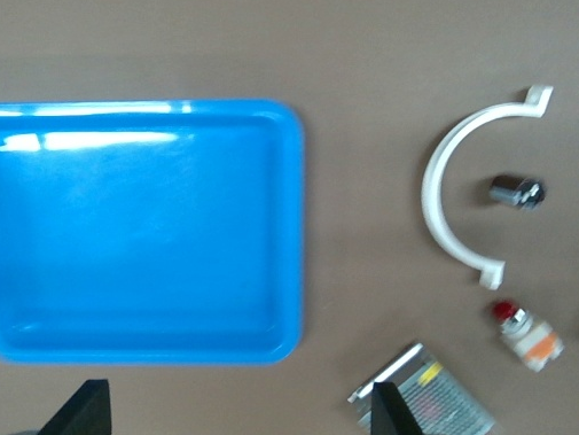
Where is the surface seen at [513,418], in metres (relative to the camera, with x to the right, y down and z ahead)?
(0.261, 0.235, 0.518)

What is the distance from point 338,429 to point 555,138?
1.283 feet

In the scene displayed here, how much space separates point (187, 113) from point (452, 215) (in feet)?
0.933

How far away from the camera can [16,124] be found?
41.9cm

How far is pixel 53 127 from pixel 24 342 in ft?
0.751

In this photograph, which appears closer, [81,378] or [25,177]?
[25,177]

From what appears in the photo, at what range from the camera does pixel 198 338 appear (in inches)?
18.52

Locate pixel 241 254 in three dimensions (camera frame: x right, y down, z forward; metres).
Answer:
(-0.051, 0.039, 0.464)

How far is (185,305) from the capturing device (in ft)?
1.548

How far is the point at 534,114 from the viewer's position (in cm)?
42.7

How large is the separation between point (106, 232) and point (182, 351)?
14.8cm

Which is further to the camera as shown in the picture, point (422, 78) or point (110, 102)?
point (422, 78)

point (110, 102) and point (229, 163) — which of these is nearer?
point (110, 102)

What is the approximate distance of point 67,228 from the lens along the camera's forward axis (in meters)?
0.450

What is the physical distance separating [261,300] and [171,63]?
0.255 m

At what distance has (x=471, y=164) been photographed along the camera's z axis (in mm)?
459

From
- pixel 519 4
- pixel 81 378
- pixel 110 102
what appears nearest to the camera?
pixel 110 102

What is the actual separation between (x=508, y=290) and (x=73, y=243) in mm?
467

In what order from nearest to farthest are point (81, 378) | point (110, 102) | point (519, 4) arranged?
point (110, 102) → point (519, 4) → point (81, 378)

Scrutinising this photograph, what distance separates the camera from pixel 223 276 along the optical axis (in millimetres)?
468

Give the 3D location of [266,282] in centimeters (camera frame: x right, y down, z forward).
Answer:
(-2.5, 7.0, 47.1)

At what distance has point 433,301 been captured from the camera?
0.485 meters

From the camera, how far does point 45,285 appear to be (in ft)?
1.511
